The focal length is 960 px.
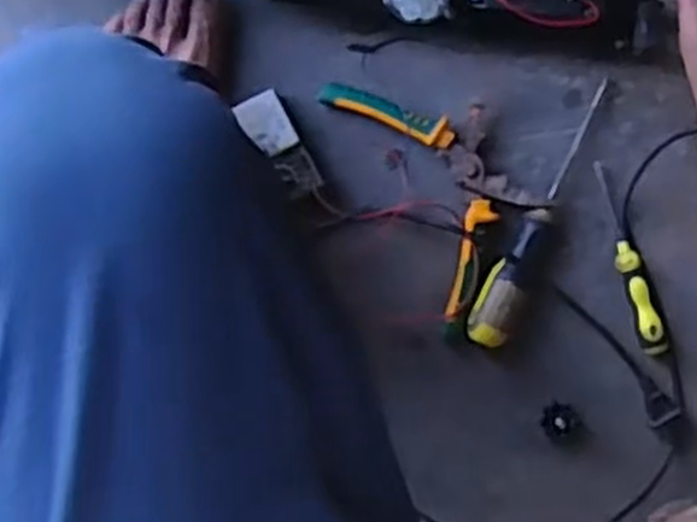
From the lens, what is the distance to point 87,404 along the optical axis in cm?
29.8

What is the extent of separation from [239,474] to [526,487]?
47.6 cm

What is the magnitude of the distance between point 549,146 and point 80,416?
52.7 cm

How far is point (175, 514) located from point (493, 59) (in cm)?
51.7

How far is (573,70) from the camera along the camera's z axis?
758 mm

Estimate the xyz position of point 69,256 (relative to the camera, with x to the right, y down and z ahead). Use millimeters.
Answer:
(-79, -3, 296)

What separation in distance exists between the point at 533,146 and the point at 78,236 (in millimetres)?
511

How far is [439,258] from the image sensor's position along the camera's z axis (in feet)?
2.433

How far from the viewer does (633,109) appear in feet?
2.465

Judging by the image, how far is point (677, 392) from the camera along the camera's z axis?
75.2 centimetres

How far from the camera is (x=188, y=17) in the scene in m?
0.728

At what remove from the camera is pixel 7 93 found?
1.005 feet

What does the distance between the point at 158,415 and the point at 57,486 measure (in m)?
0.032

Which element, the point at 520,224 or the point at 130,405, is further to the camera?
the point at 520,224

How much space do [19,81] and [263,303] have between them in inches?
4.01

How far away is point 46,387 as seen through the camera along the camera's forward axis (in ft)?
0.984

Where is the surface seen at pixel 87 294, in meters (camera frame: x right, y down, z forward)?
(-0.073, 0.008, 0.295)

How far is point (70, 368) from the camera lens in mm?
298

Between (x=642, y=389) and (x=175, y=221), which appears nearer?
(x=175, y=221)

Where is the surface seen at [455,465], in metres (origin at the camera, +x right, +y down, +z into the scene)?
(0.084, 0.154, 0.764)
